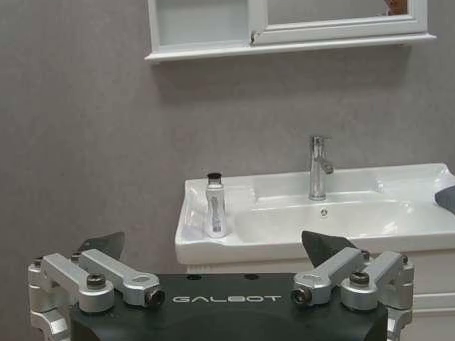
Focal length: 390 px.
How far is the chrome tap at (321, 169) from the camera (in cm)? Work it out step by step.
Real size ~ 19.4 cm
Endpoints: (321, 200), (322, 136)
Apparent size = sqrt((322 - 321)**2 + (200 - 136)**2) = 64 px
Depth = focal length * real size / apparent size = 390 * 19.4 / 64 = 118.2 cm
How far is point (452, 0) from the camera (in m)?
1.17
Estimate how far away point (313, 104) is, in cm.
121.8
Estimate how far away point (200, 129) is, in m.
1.24
